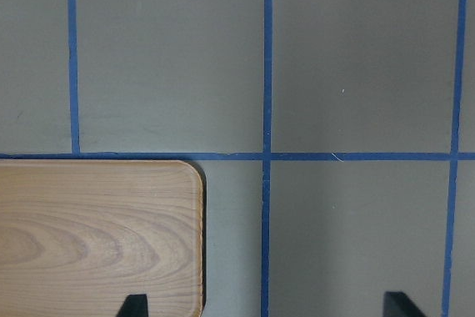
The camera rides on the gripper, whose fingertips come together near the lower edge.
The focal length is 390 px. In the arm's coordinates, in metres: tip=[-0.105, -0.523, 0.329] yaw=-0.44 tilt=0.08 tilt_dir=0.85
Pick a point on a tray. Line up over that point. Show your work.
Tray: at (68, 237)
Spot straight below the gripper: (239, 198)
Gap right in the picture ~ -0.222 m
Gap up in the picture ~ -0.045 m
Picture right, in the arm's axes = (cos(yaw), sin(yaw)) = (cos(-0.44), sin(-0.44)) = (0.905, -0.426)
Picture up, in the arm's axes = (-sin(yaw), cos(yaw)) = (0.426, 0.905)
Move = gap right * picture right + gap up * picture up = -0.222 * (0.905, -0.426) + (-0.045) * (0.426, 0.905) = (-0.220, 0.054) m
Target = tip + move = (-0.105, -0.523) + (-0.220, 0.054) = (-0.325, -0.469) m
Distance to move = sqrt((-0.220)**2 + 0.054**2) = 0.227 m
Lined up before the move (within 0.02 m)? 0.227 >= 0.02, so no
